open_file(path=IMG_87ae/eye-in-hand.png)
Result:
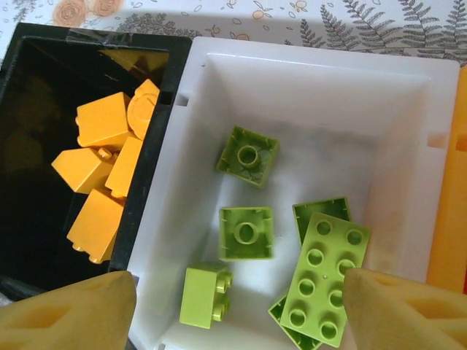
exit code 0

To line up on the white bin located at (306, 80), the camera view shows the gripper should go up.
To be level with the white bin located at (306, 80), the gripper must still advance 3.0 in.
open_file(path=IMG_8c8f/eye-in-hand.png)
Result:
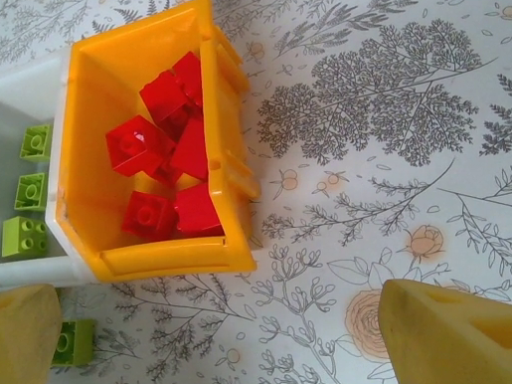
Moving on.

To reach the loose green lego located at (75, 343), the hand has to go left.
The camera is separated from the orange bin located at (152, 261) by 10.3 in.
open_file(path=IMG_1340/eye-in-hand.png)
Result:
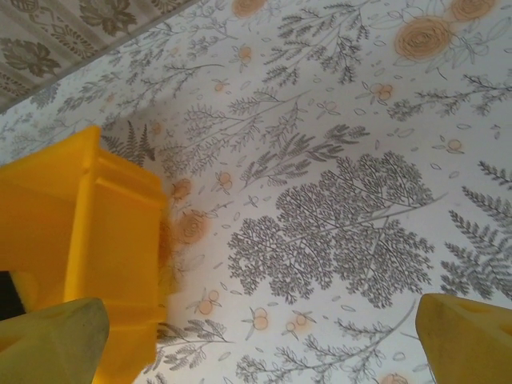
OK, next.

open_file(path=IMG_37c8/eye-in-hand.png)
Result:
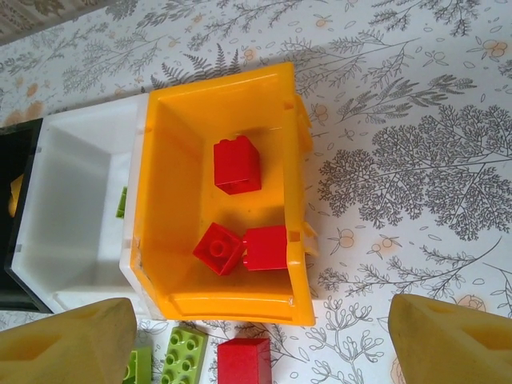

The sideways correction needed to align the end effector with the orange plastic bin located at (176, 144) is 2.7 in to the left.
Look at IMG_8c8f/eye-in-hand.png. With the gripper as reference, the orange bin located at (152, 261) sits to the left.
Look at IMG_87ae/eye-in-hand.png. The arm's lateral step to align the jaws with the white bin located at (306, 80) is 1.3 in to the right.
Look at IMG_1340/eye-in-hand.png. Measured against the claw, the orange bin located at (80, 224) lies left.
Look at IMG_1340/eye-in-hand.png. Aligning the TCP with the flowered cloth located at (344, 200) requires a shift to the right.
